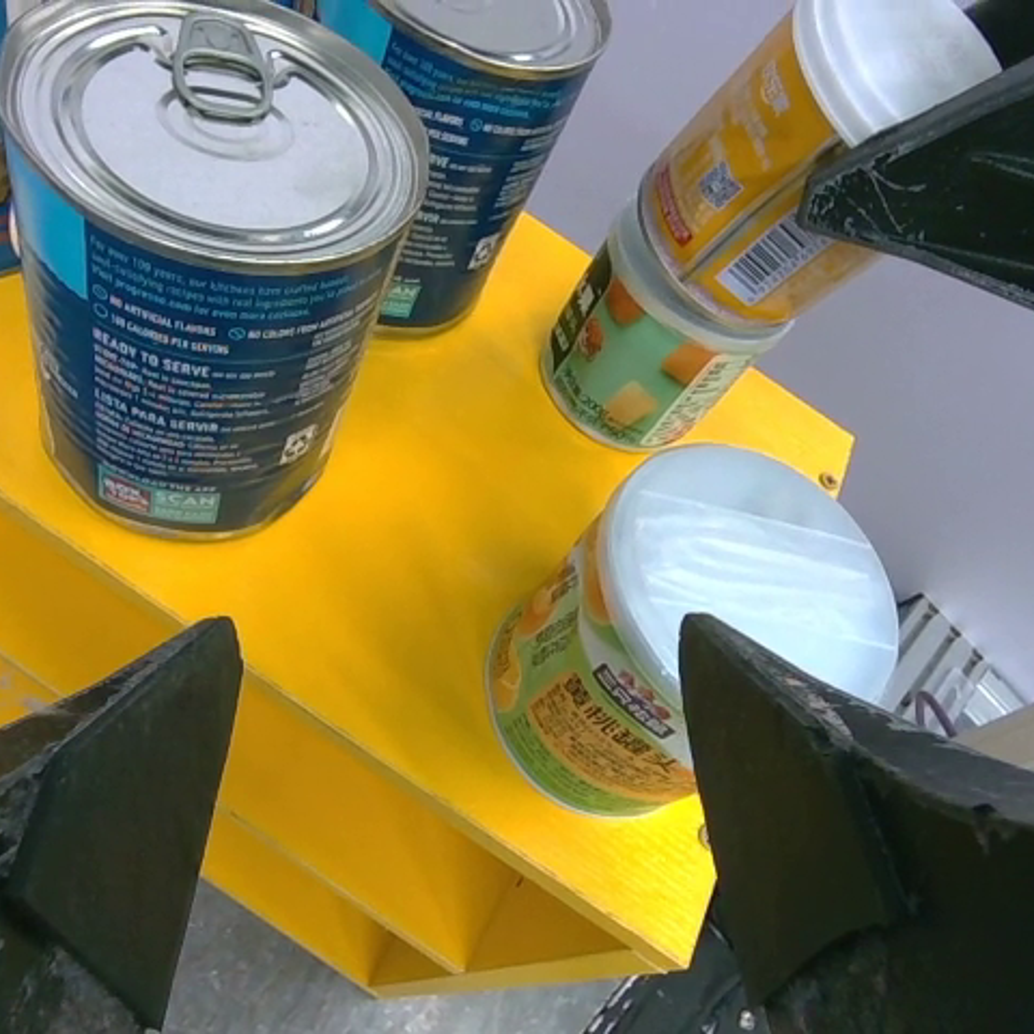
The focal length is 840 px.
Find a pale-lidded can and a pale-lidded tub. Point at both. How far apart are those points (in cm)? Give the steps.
Pale-lidded can: pixel (218, 162), depth ≈ 16.8 cm
Pale-lidded tub: pixel (716, 528), depth ≈ 19.1 cm
Offset across the image ≈ 13.0 cm
Depth offset = 19.1 - 16.8 = 2.3 cm
Distance = √(offset across the image² + depth offset²) = √(13.0² + 2.3²) = 13.2 cm
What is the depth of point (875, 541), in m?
0.843
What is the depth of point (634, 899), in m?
0.232
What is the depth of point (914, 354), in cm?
72.0
